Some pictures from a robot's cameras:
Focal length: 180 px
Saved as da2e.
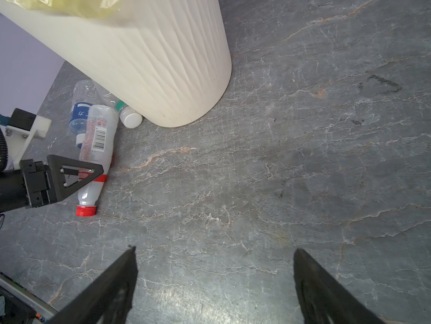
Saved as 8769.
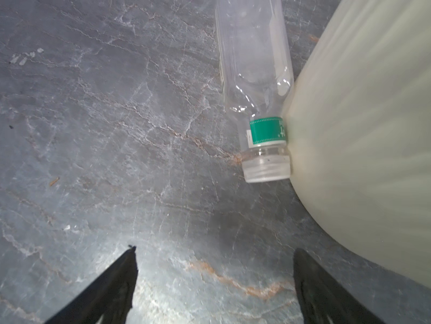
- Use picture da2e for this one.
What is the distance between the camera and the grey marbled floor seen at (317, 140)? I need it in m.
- Approximately 0.263 m
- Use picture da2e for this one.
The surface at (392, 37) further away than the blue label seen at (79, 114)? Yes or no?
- No
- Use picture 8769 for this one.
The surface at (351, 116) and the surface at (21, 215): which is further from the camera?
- The surface at (21, 215)
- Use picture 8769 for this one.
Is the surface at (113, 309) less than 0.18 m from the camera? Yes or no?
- Yes
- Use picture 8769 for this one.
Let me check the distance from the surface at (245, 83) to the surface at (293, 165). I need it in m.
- Approximately 0.077 m
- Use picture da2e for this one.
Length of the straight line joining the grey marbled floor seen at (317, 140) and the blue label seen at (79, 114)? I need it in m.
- Approximately 0.457 m
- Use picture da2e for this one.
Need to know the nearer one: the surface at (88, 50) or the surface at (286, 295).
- The surface at (88, 50)
